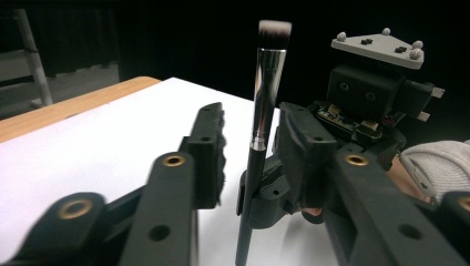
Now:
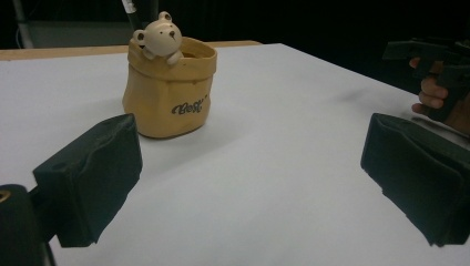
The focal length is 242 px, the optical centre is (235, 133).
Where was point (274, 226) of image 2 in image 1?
out of view
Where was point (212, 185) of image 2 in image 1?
out of view
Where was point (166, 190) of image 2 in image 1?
out of view
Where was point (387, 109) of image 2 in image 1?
hidden
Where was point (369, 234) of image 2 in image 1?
out of view
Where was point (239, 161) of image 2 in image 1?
out of view
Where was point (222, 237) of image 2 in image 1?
out of view
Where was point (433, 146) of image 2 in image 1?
on the gripper
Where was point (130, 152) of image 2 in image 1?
on the gripper
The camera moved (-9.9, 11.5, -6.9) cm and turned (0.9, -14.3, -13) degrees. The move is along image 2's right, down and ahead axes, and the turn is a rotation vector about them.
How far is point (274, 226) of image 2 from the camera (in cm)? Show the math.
Match in image 1: out of view, so can't triangulate
Depth ≈ 17.0 cm
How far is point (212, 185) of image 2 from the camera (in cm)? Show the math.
Match in image 1: out of view, so can't triangulate
Depth ≈ 19.1 cm
